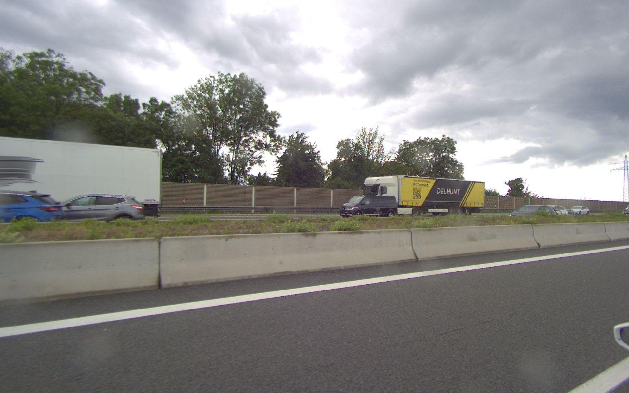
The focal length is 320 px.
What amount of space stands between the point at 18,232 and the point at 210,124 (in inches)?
1243

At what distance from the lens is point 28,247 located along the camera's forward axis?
465cm

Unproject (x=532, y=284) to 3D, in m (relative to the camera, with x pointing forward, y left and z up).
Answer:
(5.93, -3.96, -1.52)

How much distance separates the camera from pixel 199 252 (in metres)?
5.83

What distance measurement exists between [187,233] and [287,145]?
33.5 meters

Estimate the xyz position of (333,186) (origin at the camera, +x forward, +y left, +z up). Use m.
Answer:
(39.88, -2.08, 1.49)

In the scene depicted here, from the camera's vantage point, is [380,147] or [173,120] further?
[380,147]

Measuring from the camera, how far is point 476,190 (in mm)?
38100

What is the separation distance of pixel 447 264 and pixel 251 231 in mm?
4642

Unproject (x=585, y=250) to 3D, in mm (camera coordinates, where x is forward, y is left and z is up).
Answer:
(10336, -8599, -1591)

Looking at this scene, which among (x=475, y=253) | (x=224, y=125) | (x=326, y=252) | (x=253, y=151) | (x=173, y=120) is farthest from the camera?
(x=253, y=151)

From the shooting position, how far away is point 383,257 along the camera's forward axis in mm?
7842

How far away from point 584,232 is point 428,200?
794 inches

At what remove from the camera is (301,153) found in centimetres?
4501

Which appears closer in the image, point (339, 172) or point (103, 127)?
point (103, 127)

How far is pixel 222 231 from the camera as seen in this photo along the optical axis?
20.7 ft

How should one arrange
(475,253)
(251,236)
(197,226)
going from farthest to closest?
(475,253) → (197,226) → (251,236)

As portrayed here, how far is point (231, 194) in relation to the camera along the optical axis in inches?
1320

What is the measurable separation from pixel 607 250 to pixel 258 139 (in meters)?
32.2

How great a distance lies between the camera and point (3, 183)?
47.5 feet

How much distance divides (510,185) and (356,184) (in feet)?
130

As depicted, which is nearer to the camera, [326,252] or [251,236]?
[251,236]

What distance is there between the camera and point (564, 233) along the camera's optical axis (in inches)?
501
